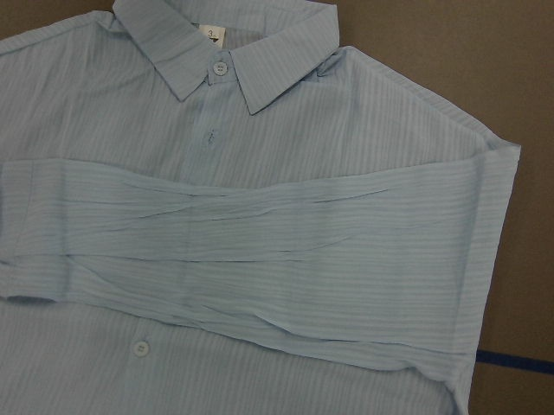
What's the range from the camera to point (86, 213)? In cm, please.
About 35.2 centimetres.
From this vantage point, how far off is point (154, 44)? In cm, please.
About 37.5 centimetres.
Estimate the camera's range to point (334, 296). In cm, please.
About 33.3 centimetres.
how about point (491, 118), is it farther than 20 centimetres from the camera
Yes.
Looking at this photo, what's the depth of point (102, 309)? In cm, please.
About 33.9 centimetres.
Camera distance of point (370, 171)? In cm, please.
About 35.3 centimetres.
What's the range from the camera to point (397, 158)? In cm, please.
About 35.4 centimetres.
